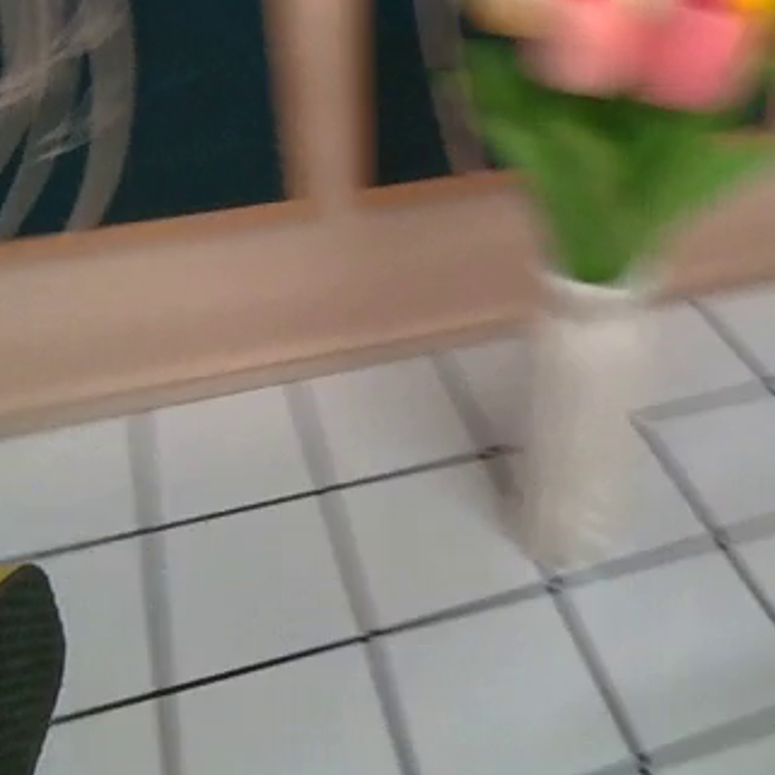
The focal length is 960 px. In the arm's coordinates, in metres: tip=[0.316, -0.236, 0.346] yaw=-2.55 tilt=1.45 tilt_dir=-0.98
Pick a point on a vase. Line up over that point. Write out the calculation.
Vase: pixel (592, 344)
Where the gripper would land: below the image
Gap right in the image ≈ 0.063 m
Gap up in the image ≈ 0.277 m
Image right, in the arm's axes = (cos(yaw), sin(yaw)) = (cos(-2.55), sin(-2.55)) = (-0.830, -0.558)
Image up, in the arm's axes = (-sin(yaw), cos(yaw)) = (0.558, -0.830)
Move = gap right × image right + gap up × image up = 0.063 × (-0.830, -0.558) + 0.277 × (0.558, -0.830) = (0.102, -0.265) m
Target = tip + move = (0.316, -0.236) + (0.102, -0.265) = (0.418, -0.501) m
Distance to move = √(0.102² + (-0.265)²) = 0.284 m
Lined up to begin with (within 0.02 m)? 0.284 ≥ 0.02, so no
